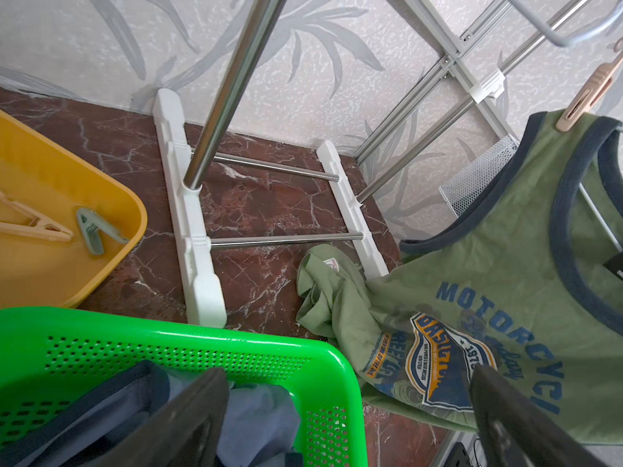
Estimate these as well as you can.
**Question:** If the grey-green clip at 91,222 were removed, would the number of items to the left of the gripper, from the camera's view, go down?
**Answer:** yes

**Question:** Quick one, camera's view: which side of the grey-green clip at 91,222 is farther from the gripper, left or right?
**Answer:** left

